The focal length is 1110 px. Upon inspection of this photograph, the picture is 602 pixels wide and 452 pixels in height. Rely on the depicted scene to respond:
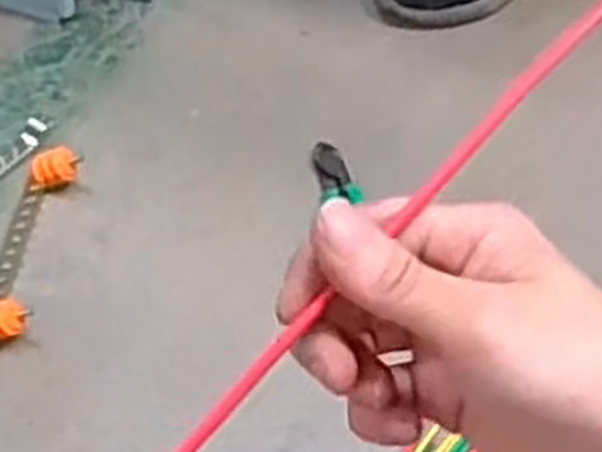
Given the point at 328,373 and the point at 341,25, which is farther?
the point at 341,25

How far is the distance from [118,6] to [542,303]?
1113mm

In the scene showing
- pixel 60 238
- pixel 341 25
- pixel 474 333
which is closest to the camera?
pixel 474 333

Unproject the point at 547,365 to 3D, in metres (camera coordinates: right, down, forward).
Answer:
(0.069, 0.039, 0.308)

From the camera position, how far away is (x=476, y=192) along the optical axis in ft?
3.798

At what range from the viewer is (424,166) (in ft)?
3.911

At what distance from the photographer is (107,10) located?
1351 mm

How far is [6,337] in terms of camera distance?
3.433 feet

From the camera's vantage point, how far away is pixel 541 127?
120.3 centimetres

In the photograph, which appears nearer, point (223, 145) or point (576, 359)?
point (576, 359)

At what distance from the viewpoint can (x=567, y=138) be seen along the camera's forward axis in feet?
3.939

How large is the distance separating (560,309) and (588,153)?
0.908m

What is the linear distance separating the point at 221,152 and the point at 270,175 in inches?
2.44

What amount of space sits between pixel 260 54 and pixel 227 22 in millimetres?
67

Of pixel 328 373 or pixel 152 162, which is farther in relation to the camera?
pixel 152 162

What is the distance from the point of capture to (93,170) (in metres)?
1.188

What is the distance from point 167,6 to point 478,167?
43.4 cm

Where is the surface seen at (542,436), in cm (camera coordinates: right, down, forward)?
(7.0, 6.1, 31.8)

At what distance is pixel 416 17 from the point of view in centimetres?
129.8

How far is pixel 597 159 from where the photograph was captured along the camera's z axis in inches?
46.55

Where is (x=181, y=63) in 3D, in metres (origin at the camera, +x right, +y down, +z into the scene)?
(-0.135, -0.185, 1.275)

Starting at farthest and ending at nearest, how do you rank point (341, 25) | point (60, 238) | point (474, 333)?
point (341, 25), point (60, 238), point (474, 333)

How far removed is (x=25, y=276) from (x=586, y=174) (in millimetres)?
585
